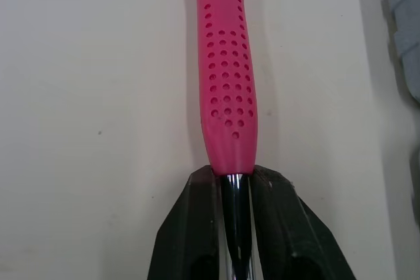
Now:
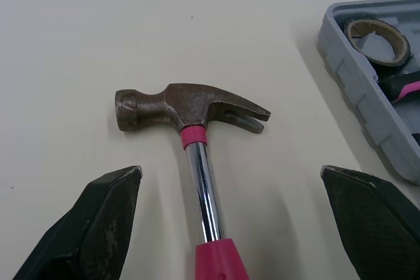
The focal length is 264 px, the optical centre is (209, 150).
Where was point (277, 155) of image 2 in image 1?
[279, 44]
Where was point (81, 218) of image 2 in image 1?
on the gripper
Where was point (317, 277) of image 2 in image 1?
[281, 165]
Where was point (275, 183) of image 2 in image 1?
[268, 69]
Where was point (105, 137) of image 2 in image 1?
out of view
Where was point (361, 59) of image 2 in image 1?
out of view
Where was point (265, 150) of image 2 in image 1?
[268, 35]
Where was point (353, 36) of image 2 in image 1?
out of view
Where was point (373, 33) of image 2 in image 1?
out of view
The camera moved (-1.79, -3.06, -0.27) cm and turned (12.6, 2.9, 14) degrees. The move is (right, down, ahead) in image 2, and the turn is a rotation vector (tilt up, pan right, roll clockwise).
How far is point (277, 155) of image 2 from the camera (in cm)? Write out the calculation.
Match in image 1: (279, 44)
Lens distortion: small
Corrected for the turn = (279, 44) rotated by (-12.6, -2.9, -14) degrees = (242, 96)
Shift in y = 96 - 155 = -59 px
Pixels from centre = 96 - 150 = -54 px
Depth = (focal length * move down - pixels from centre * move ahead) / shift = (264 * (-3.06) - (-54) * (-0.27)) / (-59) = (-807.84 - 14.58) / (-59) = -822.42 / (-59) = 13.9 cm
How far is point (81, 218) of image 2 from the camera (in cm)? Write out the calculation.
Match in image 1: it moves with the camera, so can't triangulate
Depth by eye: about 6.3 cm
